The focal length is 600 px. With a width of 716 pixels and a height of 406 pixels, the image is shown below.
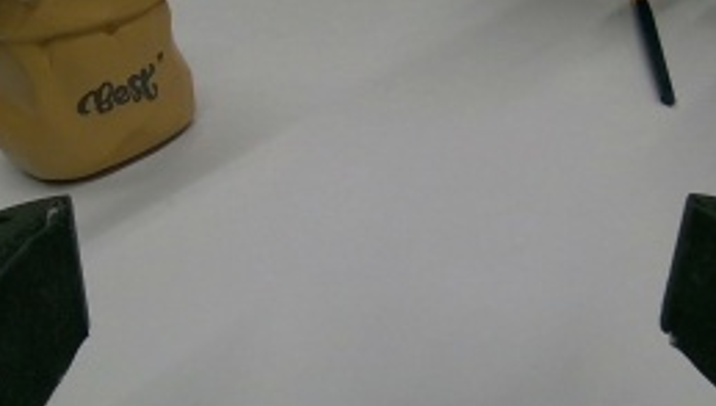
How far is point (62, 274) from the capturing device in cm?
8.4

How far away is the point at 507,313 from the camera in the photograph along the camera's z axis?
0.17 metres

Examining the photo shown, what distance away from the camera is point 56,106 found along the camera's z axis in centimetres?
21.4

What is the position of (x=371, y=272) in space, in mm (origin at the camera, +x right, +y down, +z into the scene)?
(4, 22, 190)

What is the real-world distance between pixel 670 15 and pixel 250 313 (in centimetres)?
29.8

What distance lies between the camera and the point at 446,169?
0.23 meters

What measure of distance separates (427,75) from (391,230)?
4.58 inches

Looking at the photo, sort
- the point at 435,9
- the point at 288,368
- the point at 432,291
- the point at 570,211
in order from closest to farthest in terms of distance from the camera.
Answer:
the point at 288,368
the point at 432,291
the point at 570,211
the point at 435,9

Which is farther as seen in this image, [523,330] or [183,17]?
[183,17]

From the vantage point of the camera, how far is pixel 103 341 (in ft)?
0.56

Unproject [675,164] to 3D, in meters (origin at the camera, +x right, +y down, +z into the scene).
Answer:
(0.119, -0.014, 0.230)

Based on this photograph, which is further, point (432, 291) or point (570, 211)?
point (570, 211)

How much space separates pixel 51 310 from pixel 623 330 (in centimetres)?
14.8

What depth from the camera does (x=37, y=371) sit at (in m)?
0.08

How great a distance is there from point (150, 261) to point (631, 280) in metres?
0.15

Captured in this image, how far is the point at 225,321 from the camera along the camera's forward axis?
0.17 metres

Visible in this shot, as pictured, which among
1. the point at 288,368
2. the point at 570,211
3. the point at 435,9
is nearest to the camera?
the point at 288,368

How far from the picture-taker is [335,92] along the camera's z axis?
28.6cm

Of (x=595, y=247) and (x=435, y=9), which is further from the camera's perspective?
(x=435, y=9)

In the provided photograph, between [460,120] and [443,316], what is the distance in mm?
112

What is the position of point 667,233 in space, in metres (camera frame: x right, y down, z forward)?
(0.101, 0.010, 0.200)

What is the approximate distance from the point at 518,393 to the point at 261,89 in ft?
0.64

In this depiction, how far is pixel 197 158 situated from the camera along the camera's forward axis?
9.68 inches
